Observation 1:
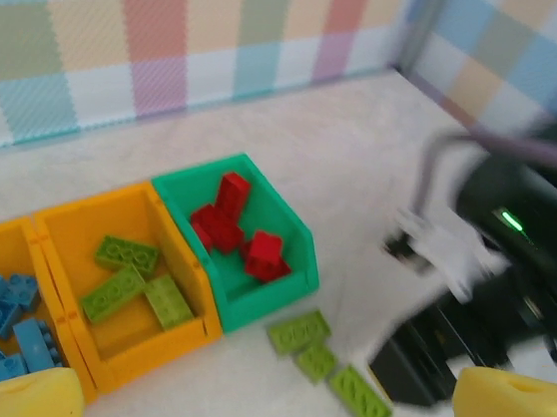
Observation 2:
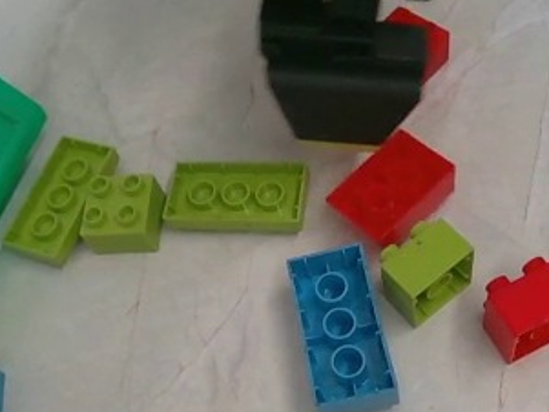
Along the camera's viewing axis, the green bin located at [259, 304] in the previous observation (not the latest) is 395mm out.
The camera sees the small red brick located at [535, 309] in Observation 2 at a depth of 257mm.
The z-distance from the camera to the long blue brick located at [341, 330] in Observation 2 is 281mm.
